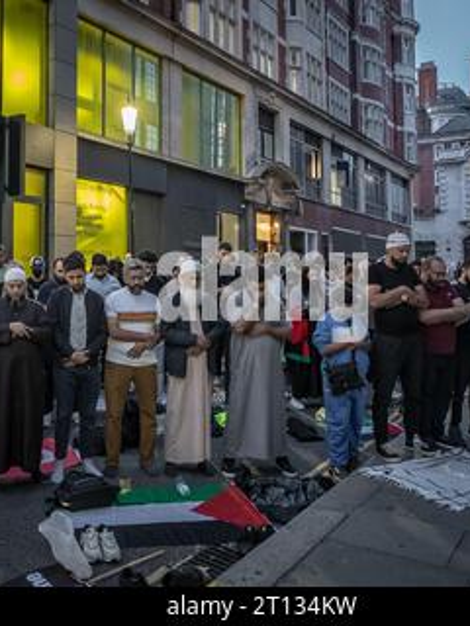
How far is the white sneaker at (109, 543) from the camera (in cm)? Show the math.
Opposite edges: (106, 527), (113, 562)
Actual size across the view ~ 25.9 cm
Size in pixels = sqrt((113 - 106)**2 + (562 - 527)**2) = 36 px
Focal length ~ 580 px
Depth = focal length * actual size / size in pixels = 580 * 25.9 / 36 = 417.3 cm
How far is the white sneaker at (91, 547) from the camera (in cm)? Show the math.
Opposite edges: (86, 527), (93, 563)
Actual size across the view ~ 27.2 cm
Size in pixels = sqrt((93 - 86)**2 + (563 - 527)**2) = 37 px
Depth = focal length * actual size / size in pixels = 580 * 27.2 / 37 = 426.4 cm
